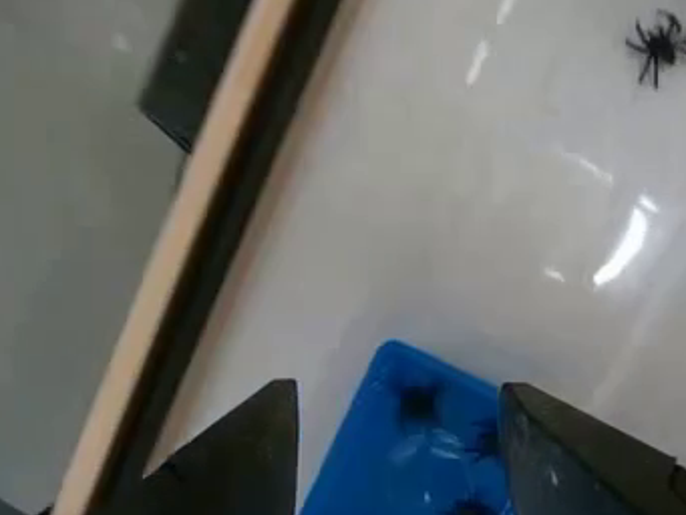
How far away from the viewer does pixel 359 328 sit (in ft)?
1.15

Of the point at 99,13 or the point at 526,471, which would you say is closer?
the point at 526,471

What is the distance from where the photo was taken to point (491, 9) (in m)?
0.33

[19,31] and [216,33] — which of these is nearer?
[216,33]

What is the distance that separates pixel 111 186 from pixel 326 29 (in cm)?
100.6

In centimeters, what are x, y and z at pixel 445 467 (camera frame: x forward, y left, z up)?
(34.3, -5.5, -11.3)

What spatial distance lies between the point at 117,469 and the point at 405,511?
6.48 inches

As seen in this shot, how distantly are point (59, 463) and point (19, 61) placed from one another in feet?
2.62

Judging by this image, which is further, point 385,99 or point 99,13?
point 99,13

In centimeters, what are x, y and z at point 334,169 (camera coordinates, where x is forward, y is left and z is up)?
(34.5, 0.4, 4.5)

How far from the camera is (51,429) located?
1.30 metres

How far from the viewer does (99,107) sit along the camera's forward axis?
123.9 centimetres

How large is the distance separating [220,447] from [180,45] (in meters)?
0.69

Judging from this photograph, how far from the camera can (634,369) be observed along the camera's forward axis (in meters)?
0.33

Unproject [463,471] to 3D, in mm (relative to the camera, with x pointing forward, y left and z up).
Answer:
(341, -64, -114)

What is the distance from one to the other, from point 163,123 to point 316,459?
1.537ft

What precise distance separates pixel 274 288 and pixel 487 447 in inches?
5.57

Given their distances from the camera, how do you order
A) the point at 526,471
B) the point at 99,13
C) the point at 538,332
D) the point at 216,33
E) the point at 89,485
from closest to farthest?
the point at 526,471 → the point at 538,332 → the point at 89,485 → the point at 216,33 → the point at 99,13

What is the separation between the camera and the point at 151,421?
0.36 metres

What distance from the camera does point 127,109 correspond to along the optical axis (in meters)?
1.23

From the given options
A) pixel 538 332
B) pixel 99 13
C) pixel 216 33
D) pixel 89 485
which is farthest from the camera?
pixel 99 13

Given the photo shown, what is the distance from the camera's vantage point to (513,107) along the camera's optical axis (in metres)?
0.33

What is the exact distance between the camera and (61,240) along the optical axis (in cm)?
126.9
